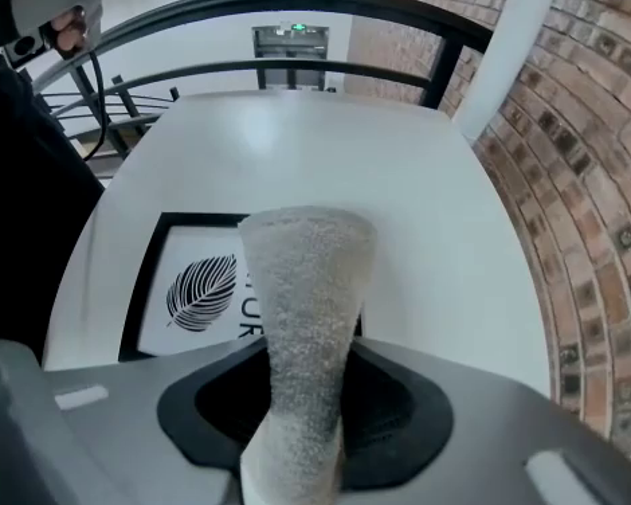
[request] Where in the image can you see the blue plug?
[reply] blue plug not visible
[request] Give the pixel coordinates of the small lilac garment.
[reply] not in frame
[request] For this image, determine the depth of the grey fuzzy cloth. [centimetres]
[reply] around 8.8 centimetres
